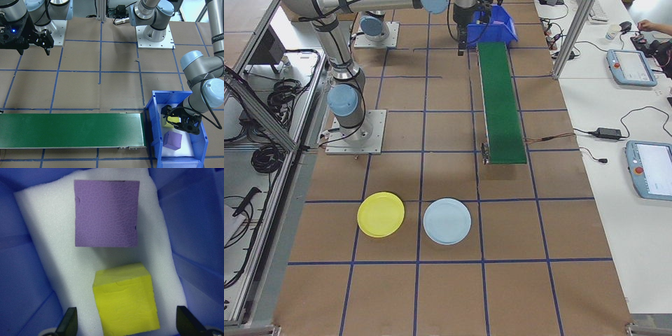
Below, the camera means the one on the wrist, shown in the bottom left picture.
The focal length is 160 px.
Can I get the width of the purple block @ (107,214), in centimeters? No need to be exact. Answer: approx. 6 cm
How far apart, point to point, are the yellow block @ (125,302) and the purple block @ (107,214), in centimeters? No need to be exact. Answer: approx. 9 cm
